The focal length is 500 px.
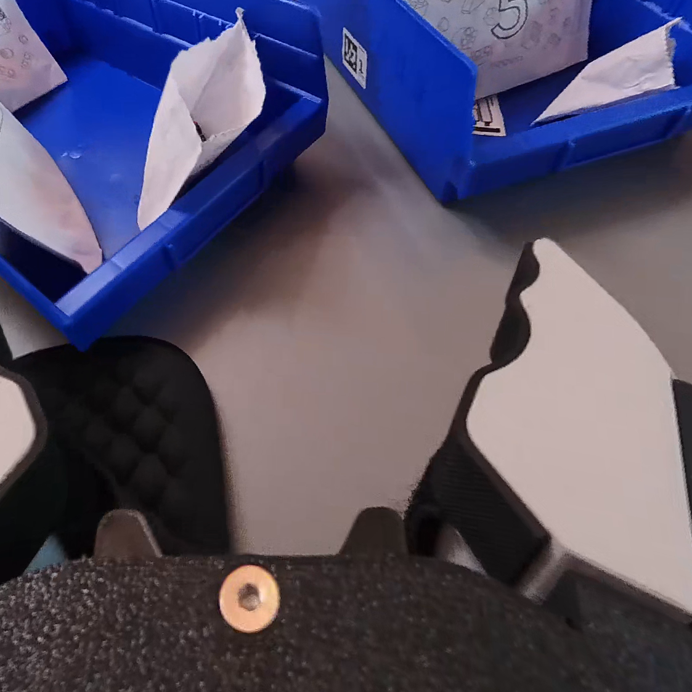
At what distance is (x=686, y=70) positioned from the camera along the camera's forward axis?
0.347 m

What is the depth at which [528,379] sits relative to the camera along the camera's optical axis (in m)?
0.087

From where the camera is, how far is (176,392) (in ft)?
0.744

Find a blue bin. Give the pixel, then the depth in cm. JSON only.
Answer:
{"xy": [171, 238], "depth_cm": 23.1}

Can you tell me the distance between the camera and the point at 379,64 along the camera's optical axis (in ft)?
1.012

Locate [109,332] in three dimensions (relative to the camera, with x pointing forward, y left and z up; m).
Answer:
(0.257, 0.132, 0.008)

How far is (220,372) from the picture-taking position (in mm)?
254

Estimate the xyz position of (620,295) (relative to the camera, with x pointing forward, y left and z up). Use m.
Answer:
(0.299, -0.141, 0.033)

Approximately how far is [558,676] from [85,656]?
0.140ft

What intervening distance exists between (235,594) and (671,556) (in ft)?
0.162

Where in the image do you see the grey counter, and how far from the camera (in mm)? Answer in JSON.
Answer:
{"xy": [363, 238], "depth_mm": 303}

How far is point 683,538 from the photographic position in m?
0.072

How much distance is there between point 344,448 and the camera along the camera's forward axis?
0.245 m

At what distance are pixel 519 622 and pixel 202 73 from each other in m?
0.263

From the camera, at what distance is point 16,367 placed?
8.78 inches
